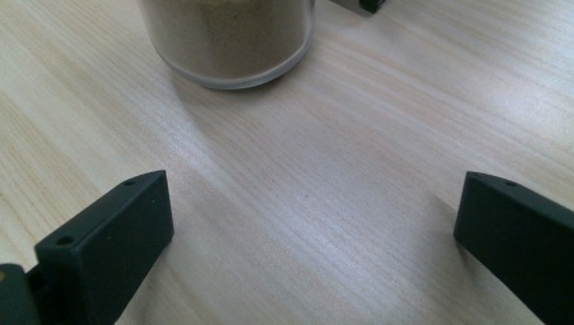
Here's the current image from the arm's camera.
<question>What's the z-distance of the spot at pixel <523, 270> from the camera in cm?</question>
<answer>It's about 7.6 centimetres away.</answer>
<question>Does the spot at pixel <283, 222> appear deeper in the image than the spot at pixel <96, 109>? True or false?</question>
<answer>False.</answer>
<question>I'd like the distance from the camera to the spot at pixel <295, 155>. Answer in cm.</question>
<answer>I'd say 15.0 centimetres.</answer>
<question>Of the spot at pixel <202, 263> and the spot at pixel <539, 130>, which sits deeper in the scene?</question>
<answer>The more distant is the spot at pixel <539, 130>.</answer>
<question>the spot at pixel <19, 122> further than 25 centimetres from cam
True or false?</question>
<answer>False.</answer>
